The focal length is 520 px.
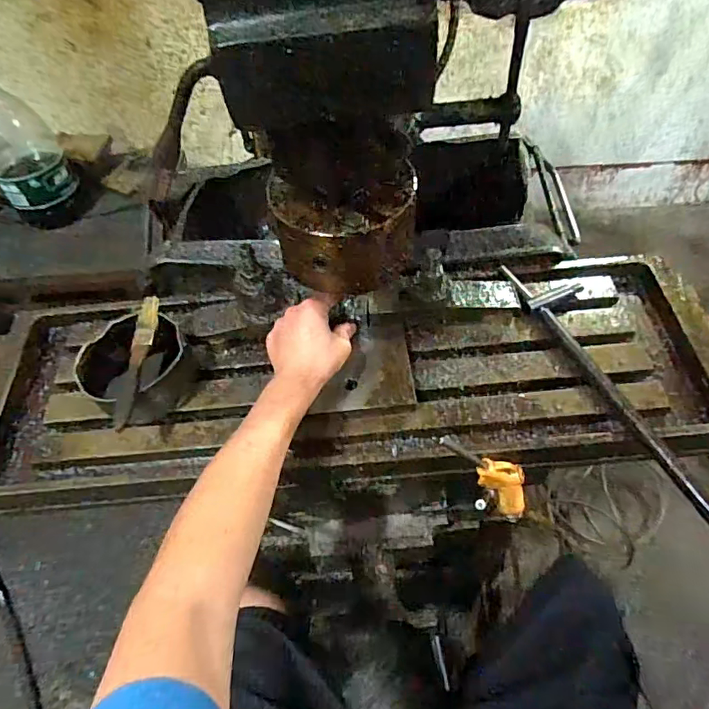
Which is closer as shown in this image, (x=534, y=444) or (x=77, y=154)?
(x=534, y=444)

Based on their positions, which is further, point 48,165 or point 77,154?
point 77,154

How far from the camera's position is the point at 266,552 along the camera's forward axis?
2.197 feet

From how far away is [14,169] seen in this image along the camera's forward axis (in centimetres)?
126.0

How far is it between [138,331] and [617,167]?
5.910 feet

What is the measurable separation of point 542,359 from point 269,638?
18.42 inches

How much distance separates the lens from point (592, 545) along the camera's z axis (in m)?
1.245

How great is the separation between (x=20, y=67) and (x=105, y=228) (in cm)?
54.2

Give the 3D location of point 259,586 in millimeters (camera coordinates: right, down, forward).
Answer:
(-119, 293, 657)

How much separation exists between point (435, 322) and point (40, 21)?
1.483 m

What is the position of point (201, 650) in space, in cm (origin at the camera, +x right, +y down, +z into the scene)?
(-8.7, 16.8, 29.5)

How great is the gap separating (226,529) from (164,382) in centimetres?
24.0

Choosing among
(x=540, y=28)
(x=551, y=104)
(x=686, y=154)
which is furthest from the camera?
(x=686, y=154)

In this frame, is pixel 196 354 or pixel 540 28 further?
pixel 540 28

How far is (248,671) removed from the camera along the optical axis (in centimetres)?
61.8

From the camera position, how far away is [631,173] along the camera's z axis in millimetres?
1812

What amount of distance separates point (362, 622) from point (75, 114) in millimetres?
1674

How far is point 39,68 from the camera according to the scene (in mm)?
1463

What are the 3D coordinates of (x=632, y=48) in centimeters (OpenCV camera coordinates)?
(77.8, -85.8, 145.5)

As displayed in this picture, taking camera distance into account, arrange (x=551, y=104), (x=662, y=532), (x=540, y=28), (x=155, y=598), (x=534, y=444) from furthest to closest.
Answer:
(x=551, y=104) → (x=540, y=28) → (x=662, y=532) → (x=534, y=444) → (x=155, y=598)

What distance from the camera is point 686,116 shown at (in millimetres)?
1636

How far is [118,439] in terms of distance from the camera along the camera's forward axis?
531 mm

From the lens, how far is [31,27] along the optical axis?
4.527 feet
